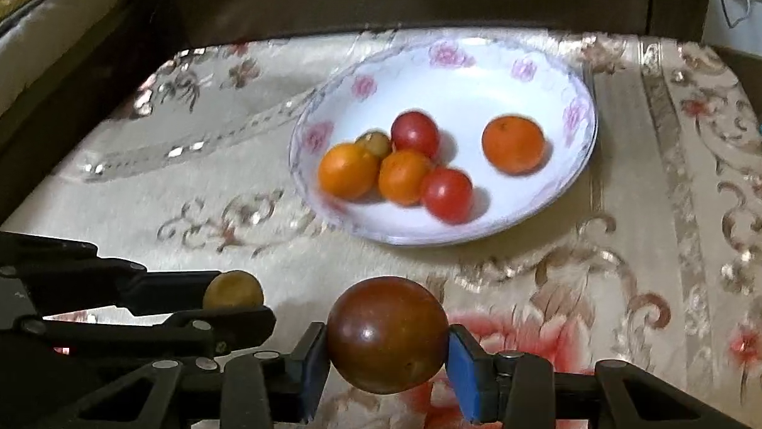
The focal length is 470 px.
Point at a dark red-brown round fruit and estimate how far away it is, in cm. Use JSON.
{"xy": [386, 338], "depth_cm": 12.4}
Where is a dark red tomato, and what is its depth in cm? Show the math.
Location: (414, 131)
Opposite edges: (391, 126), (440, 138)
Apparent size = √((440 − 391)² + (138 − 126)²) = 50 px
True size ≈ 2.9 cm
Distance from the camera = focal length × true size ÷ apparent size = 470 × 2.9 ÷ 50 = 27.3 cm
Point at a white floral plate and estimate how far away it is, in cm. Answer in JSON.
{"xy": [467, 83], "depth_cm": 30.7}
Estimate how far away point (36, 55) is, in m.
0.32
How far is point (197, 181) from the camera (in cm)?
32.0
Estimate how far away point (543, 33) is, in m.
0.33
